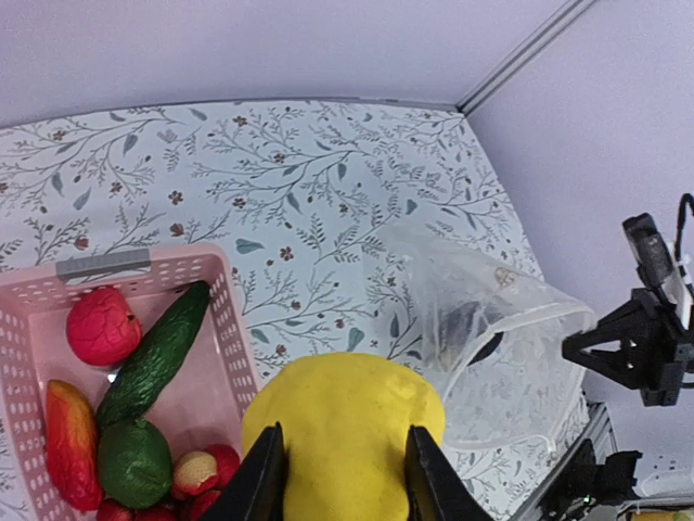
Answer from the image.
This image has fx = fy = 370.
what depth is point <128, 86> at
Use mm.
367 millimeters
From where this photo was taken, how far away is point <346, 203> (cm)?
48.6 centimeters
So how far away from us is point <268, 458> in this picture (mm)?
75 millimeters
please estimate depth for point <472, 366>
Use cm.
48.7 centimeters
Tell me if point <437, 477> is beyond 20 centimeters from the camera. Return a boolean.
false
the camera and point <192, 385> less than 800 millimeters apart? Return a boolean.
true
